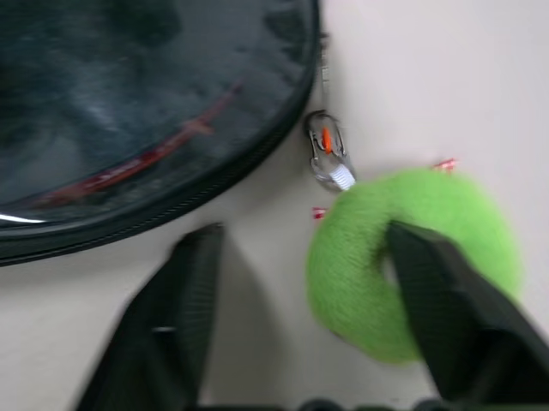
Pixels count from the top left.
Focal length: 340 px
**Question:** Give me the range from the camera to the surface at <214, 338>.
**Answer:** 9 centimetres

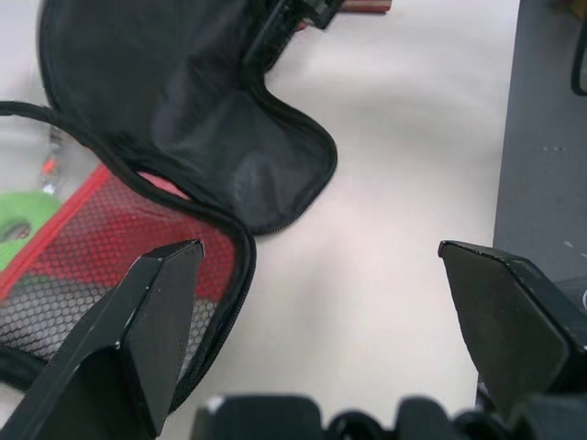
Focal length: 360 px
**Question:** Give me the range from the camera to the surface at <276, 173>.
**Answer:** 25 centimetres

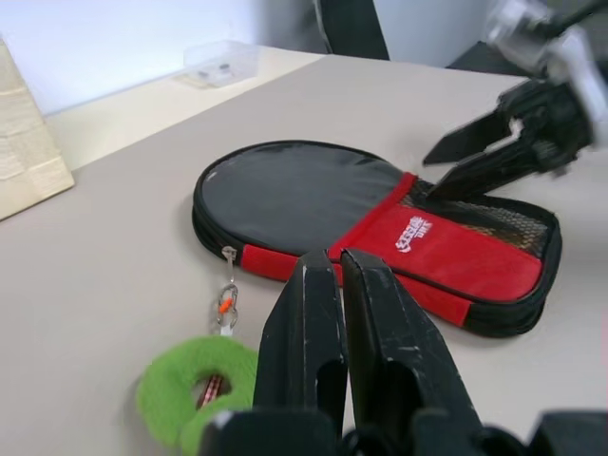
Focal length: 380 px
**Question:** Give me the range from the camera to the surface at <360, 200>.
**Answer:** 30 centimetres

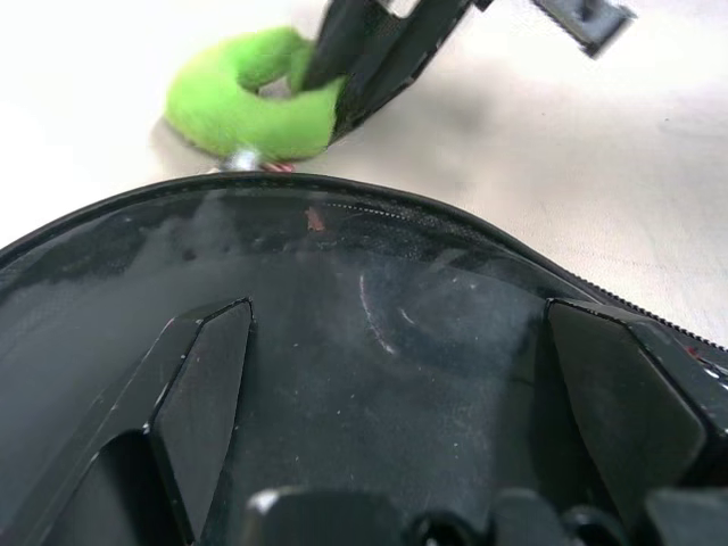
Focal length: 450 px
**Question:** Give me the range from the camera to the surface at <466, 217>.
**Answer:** 12 centimetres

